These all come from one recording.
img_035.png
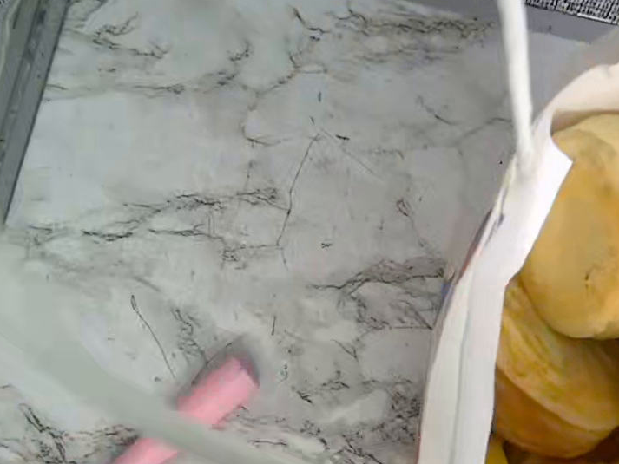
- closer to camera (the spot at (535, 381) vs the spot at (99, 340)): spot at (535, 381)
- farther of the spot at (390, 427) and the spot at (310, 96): spot at (310, 96)
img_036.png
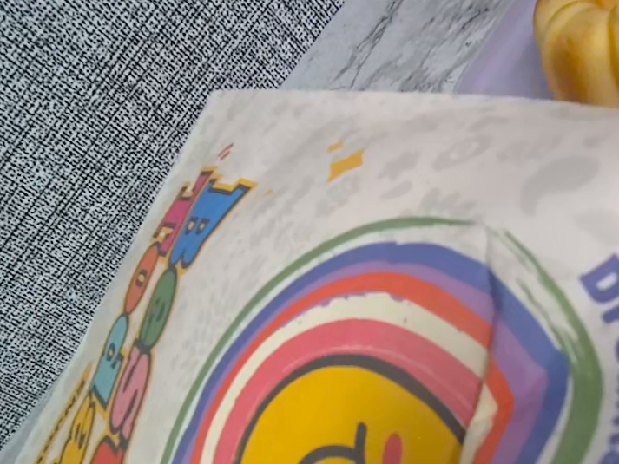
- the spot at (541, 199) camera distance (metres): 0.10
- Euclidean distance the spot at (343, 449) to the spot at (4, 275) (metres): 0.49
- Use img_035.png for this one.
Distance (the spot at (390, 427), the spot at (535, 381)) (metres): 0.15
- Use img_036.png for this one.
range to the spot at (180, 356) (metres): 0.17
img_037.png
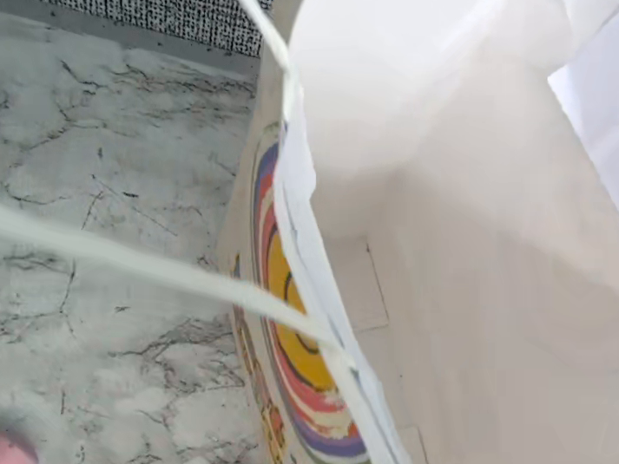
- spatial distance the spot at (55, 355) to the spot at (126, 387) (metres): 0.04
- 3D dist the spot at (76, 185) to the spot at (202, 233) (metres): 0.08
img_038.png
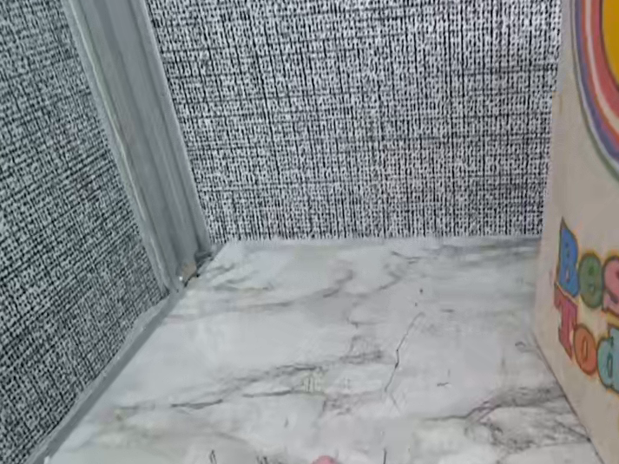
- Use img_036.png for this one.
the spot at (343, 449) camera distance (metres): 0.11
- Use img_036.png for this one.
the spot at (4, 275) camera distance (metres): 0.53
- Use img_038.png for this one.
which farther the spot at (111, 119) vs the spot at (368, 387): spot at (111, 119)
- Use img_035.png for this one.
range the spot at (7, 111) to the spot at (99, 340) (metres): 0.17
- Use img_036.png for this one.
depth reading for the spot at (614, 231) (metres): 0.08
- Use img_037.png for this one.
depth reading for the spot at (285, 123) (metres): 0.15
